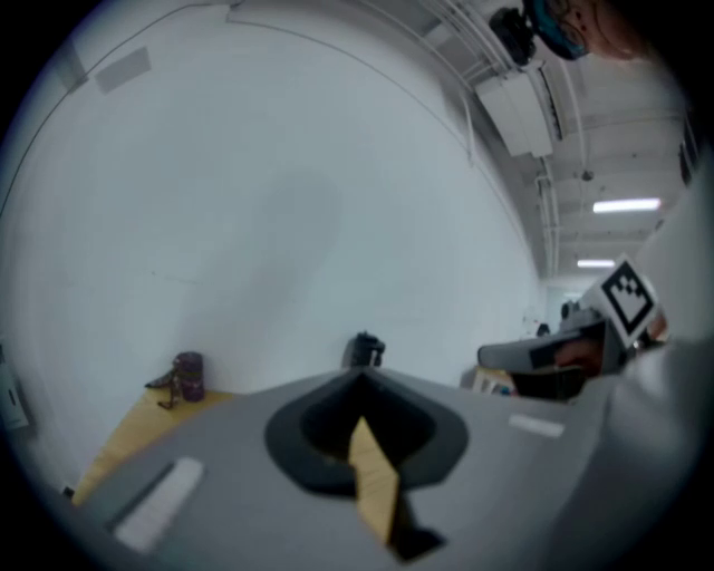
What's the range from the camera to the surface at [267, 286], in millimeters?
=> Approx. 350 mm.
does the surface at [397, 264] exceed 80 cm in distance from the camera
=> No.
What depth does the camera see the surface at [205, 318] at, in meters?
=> Approx. 0.281 m.
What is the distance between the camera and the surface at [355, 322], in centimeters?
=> Approx. 46.9 cm.
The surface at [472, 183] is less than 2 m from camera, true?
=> Yes.
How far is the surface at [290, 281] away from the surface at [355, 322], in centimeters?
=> Approx. 21.0 cm.
